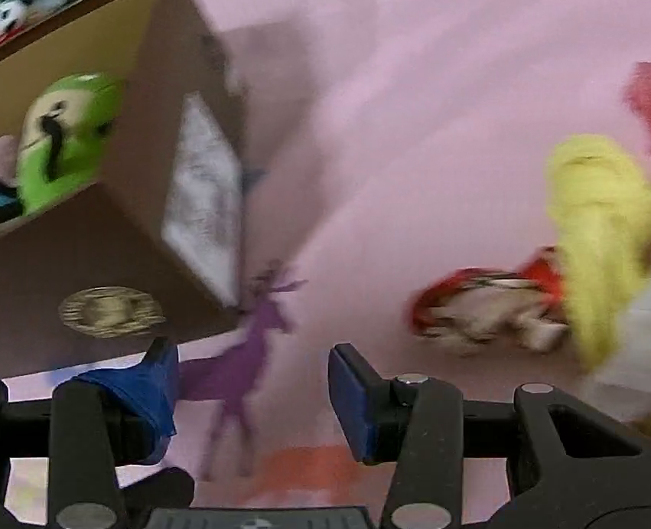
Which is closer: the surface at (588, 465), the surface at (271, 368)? The surface at (588, 465).
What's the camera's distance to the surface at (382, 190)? Roughly 27.4 cm.
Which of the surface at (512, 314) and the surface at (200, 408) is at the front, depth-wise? The surface at (512, 314).
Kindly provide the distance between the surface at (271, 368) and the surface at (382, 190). Roughly 10.0 cm.
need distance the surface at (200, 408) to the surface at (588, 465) Roughly 20.2 cm.
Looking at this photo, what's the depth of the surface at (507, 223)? Roughly 24.4 cm.
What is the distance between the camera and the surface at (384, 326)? Roughly 23.8 cm.
